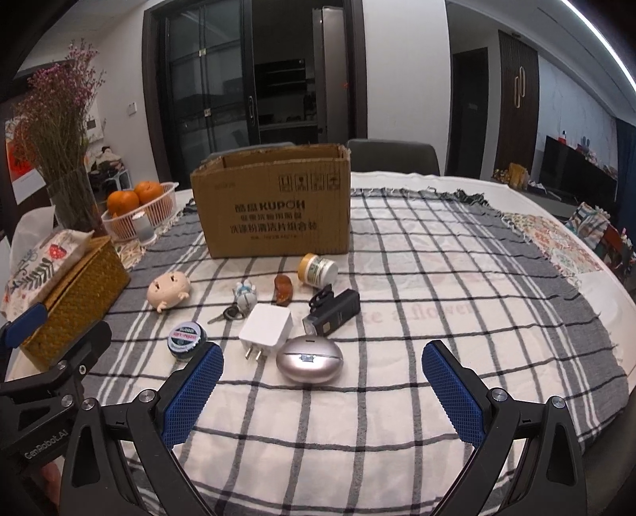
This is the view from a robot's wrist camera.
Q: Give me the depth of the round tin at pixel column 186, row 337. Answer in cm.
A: It's roughly 23.9 centimeters from the lens.
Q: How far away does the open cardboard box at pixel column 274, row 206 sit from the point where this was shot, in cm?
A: I'd say 32.9 centimeters.
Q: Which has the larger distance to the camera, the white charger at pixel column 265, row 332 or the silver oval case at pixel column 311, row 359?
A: I think the white charger.
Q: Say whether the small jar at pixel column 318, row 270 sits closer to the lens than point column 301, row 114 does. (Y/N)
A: Y
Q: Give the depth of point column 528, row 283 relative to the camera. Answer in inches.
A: Roughly 12.0 inches.
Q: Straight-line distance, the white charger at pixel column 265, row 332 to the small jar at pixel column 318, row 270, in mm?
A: They're about 101 millimeters apart.
